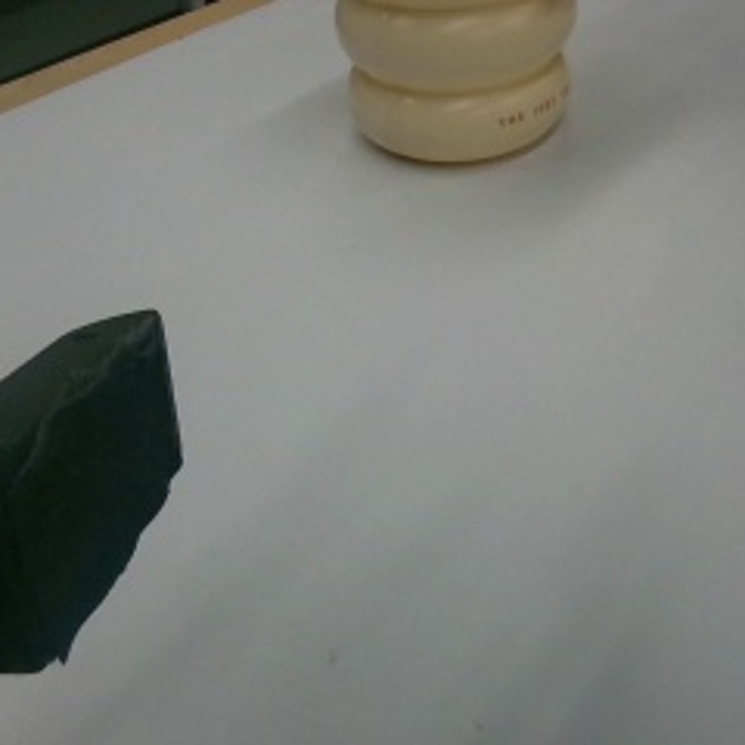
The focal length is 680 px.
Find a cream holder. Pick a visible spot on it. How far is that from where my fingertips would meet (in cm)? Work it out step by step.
Where the fingertips would meet: pixel (485, 384), depth ≈ 11.2 cm
Cream holder: pixel (460, 85), depth ≈ 27.2 cm
Ahead = object depth - fingertip depth = 27.2 - 11.2 = 16.0 cm
Right of the fingertips ≈ 0.4 cm
Down from the fingertips ≈ -11.8 cm
Total distance = sqrt(ahead^2 + right^2 + down^2) = sqrt(16.0^2 + 0.4^2 + (-11.8)^2) = 19.9 cm
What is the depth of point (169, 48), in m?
0.432
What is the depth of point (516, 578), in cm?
16.6
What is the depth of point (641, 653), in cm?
15.2
